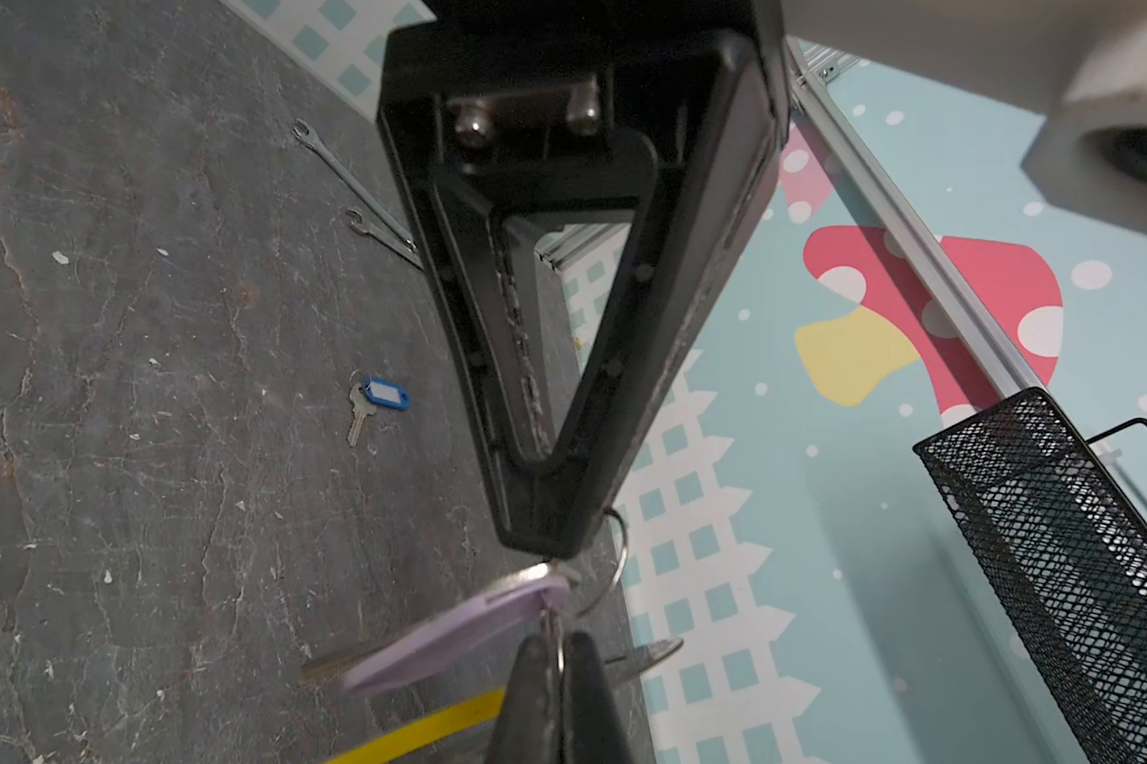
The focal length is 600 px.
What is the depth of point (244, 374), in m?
0.41
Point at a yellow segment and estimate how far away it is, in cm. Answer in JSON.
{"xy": [852, 348], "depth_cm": 65.3}
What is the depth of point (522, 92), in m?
0.10
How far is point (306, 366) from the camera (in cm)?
45.0
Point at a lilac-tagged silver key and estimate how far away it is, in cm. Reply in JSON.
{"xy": [493, 610], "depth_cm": 11.0}
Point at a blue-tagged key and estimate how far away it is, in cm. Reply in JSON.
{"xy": [385, 393], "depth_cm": 49.5}
